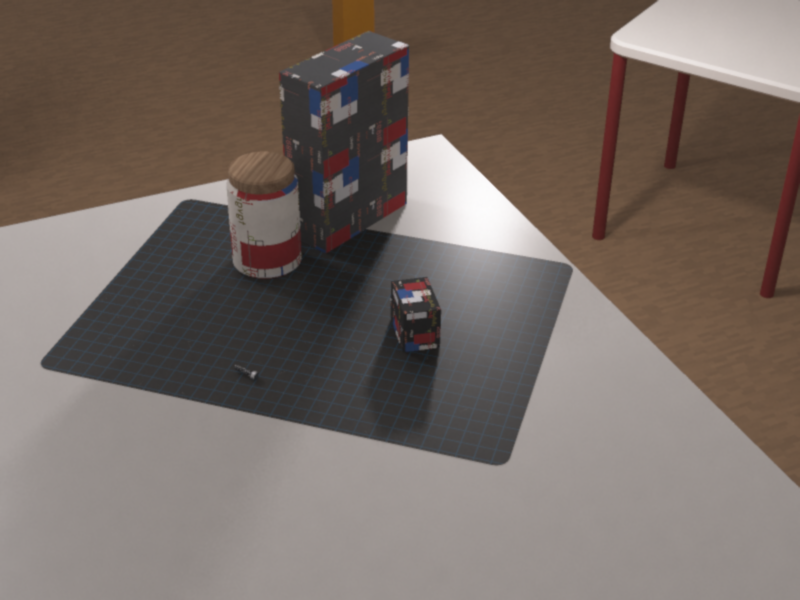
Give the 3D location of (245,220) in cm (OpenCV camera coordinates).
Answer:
(-17.1, -8.8, 133.4)

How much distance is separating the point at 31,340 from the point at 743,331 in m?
1.51

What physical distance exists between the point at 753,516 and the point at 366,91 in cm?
62.6

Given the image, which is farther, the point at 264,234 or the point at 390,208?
the point at 390,208

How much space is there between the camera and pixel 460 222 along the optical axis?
1.49m

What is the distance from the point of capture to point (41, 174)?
282.9cm

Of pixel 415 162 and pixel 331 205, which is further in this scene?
pixel 415 162

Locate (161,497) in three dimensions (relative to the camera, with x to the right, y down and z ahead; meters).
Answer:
(-0.217, 0.180, 1.099)

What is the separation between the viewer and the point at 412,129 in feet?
9.93

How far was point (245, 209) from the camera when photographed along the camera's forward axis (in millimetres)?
1325

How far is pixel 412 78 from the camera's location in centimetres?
326.5

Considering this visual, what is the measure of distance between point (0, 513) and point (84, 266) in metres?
0.40

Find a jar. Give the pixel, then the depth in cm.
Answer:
(264, 215), 132.6 cm

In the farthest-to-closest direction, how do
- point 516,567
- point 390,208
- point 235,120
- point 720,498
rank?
point 235,120 → point 390,208 → point 720,498 → point 516,567

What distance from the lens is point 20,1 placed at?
3.69 m

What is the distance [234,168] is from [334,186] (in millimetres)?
122

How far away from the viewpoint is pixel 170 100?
123.90 inches

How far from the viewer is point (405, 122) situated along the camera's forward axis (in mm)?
1448
